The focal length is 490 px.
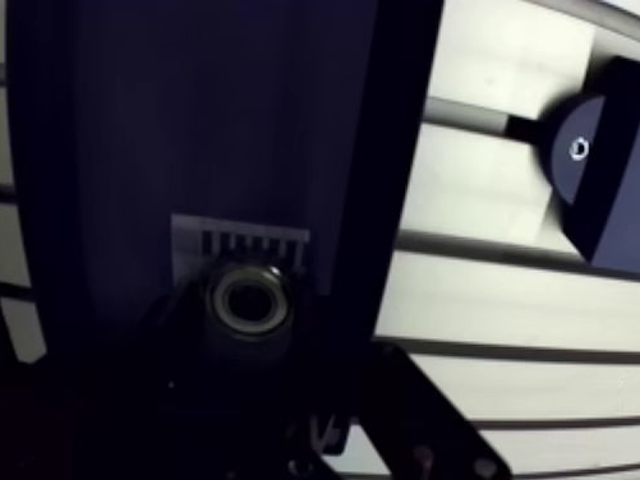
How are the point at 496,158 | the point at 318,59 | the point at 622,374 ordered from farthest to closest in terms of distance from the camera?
1. the point at 622,374
2. the point at 496,158
3. the point at 318,59

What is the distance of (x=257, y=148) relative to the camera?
0.522 ft

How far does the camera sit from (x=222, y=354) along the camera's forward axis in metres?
0.20

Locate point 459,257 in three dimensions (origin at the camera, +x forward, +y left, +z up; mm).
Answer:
(186, -54, -7)

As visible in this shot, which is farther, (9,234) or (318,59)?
(9,234)

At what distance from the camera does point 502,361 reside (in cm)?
21.1

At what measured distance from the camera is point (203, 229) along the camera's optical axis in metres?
0.17

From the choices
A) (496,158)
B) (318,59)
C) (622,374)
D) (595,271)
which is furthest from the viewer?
(622,374)

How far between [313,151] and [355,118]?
18 mm

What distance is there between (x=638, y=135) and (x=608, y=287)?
8.4cm

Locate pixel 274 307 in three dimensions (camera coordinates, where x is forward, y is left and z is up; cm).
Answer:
(17.5, 1.7, -2.4)

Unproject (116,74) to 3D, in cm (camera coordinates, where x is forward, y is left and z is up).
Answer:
(14.7, 6.8, 5.5)

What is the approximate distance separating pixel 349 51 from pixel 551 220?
0.10m

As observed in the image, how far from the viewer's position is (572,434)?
0.785ft

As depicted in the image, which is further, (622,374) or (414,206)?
(622,374)

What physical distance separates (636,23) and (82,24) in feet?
0.65

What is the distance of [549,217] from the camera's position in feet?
0.58

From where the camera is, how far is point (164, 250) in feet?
0.58

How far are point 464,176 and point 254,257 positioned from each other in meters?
0.08

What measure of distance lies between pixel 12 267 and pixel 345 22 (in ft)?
0.57

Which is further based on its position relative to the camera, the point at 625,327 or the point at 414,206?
the point at 625,327

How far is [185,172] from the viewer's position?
6.41 inches

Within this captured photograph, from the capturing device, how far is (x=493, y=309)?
19.6cm
